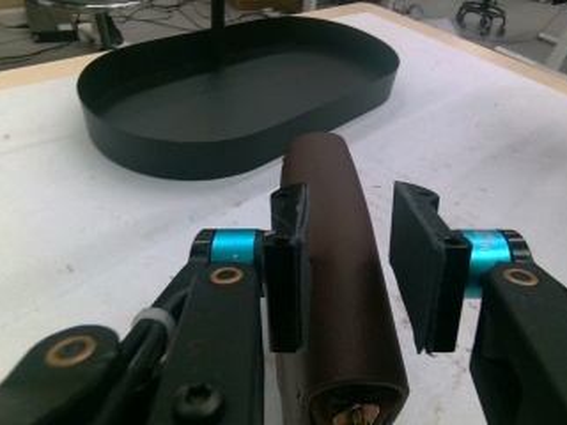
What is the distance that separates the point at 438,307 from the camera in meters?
0.080

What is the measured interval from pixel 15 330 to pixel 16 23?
2.294m

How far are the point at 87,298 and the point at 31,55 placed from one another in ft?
6.372

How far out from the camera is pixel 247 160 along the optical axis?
26.0 cm

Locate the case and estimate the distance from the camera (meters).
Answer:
[341,293], 0.103 meters

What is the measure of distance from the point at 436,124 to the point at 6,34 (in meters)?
2.159

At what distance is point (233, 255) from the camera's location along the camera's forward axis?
0.286 feet

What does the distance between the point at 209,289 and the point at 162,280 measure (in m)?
0.139

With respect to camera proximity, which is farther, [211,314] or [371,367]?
[371,367]

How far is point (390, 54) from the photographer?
0.383 m

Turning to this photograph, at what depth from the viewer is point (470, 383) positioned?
0.170 meters

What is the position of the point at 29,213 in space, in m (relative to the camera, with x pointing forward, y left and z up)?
(0.226, 0.140, -0.001)

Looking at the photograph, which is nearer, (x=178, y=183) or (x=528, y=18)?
(x=178, y=183)

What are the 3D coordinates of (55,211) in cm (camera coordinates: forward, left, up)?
(22.8, 12.8, 0.0)

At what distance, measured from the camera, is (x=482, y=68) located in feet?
1.496

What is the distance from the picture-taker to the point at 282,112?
330mm

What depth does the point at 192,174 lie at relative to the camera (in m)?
0.252
